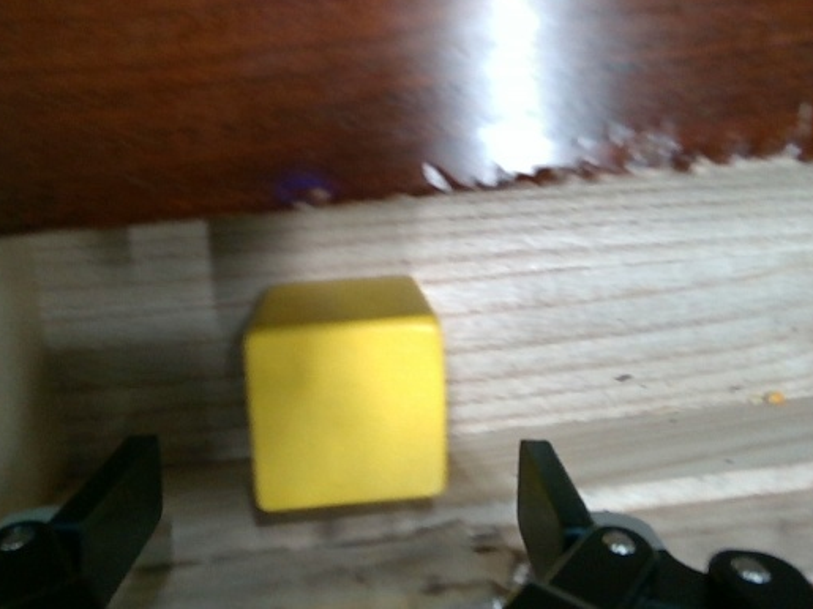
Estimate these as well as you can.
Question: In this image, is the block narrower than 20 millimetres?
Answer: Nope

Question: What's the depth to the block, in mm?
Answer: About 162 millimetres from the camera.

